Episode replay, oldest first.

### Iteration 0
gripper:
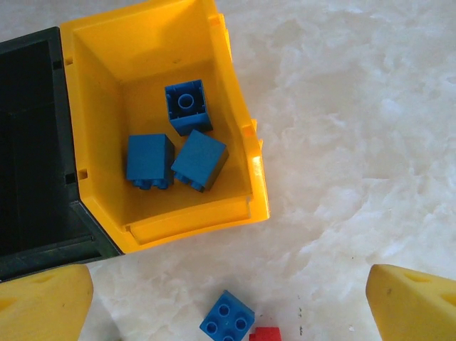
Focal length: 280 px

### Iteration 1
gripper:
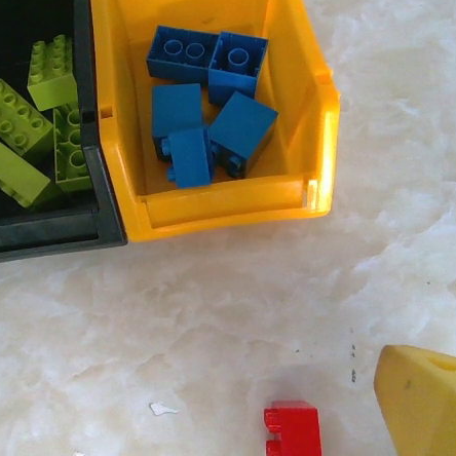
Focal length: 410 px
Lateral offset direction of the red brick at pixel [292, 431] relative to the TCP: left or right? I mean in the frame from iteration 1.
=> right
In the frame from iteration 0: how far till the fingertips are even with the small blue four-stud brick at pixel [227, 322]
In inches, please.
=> 2.9 in
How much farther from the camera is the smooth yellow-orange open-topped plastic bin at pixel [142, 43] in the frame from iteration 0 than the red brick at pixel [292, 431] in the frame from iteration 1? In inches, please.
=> 1.5 in
